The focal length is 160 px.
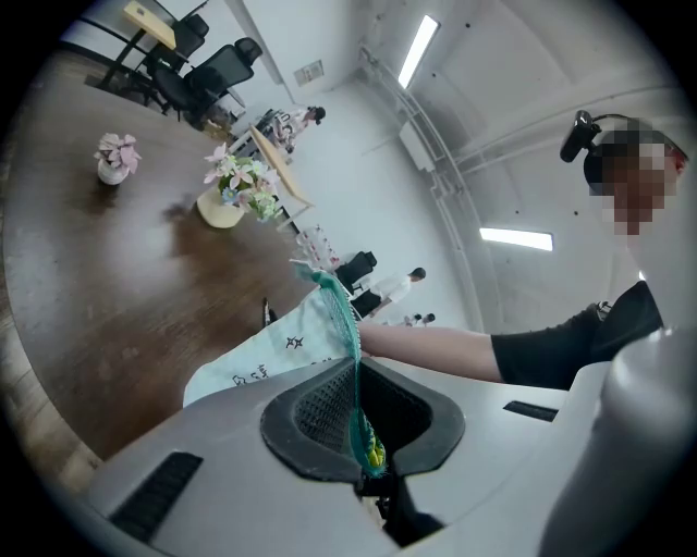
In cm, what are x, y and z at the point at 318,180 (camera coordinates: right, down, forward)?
(-71.6, -200.5, 306.0)

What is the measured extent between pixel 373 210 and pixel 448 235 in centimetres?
183.1

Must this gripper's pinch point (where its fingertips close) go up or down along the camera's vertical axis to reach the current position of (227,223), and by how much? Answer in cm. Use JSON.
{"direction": "up", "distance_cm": 19.3}

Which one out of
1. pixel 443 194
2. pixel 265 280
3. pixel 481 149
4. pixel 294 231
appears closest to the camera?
pixel 265 280

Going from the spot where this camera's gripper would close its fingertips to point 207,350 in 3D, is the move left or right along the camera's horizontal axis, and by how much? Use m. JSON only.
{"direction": "left", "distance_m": 0.242}

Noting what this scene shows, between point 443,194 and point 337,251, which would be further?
point 337,251

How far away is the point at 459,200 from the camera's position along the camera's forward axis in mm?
2953

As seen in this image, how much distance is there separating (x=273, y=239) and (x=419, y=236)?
3.428 metres

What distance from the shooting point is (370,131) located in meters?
2.766

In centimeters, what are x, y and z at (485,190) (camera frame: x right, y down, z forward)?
(249.2, -164.4, 241.7)

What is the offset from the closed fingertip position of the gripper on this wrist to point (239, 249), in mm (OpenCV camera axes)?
(-319, -129, 283)

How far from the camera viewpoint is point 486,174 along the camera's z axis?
7.068ft

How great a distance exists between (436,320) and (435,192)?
3136 mm

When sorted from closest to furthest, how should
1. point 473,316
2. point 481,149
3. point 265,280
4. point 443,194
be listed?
1. point 265,280
2. point 481,149
3. point 443,194
4. point 473,316

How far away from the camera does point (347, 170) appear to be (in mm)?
3021

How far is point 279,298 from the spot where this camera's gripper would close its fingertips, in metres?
0.414

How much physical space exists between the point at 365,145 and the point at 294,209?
2.011 meters

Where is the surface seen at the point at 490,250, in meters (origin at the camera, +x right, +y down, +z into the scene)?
(3.250, -0.634, 3.227)

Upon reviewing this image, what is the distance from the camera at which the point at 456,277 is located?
12.239ft

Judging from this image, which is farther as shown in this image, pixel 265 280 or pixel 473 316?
pixel 473 316

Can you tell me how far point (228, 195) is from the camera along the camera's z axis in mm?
293

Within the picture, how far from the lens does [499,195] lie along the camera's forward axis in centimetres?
216.9

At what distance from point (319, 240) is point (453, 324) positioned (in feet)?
13.588

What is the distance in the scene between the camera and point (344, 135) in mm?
2782

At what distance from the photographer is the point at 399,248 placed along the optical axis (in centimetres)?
350.6

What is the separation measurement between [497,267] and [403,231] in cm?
252.5

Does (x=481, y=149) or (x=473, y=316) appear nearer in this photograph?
(x=481, y=149)
